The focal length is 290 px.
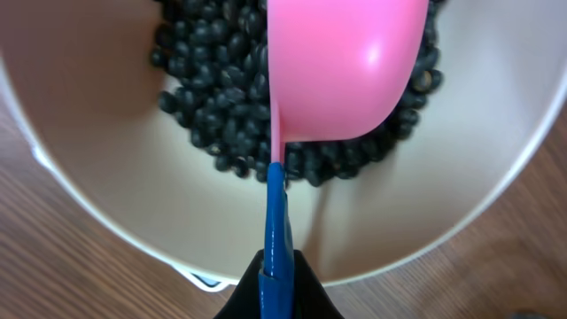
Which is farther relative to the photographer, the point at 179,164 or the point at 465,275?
the point at 465,275

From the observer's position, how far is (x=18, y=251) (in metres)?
0.207

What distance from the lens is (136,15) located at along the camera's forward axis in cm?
12.2

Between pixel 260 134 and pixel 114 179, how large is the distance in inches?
2.47

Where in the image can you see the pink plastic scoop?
(345,72)

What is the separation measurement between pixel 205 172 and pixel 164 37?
6.5 centimetres

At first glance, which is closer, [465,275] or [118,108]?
[118,108]

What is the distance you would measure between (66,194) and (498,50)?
0.833 feet

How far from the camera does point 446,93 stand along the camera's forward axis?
12.3cm

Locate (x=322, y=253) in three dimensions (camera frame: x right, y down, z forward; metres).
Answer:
(0.018, 0.040, 0.120)

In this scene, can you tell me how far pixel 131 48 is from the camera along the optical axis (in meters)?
0.125

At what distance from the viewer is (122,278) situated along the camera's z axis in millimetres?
215

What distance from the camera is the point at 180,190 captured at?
0.130m

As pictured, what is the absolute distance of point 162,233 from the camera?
10.8 cm

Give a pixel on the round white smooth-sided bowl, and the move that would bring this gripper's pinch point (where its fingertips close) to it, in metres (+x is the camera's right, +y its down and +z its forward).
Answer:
[80,159], offset (-0.070, -0.034, 0.005)

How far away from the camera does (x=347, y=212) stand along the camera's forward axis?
133 mm

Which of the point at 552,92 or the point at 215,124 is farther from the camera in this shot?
the point at 215,124

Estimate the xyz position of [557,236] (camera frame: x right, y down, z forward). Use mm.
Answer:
(212, 59, 218)
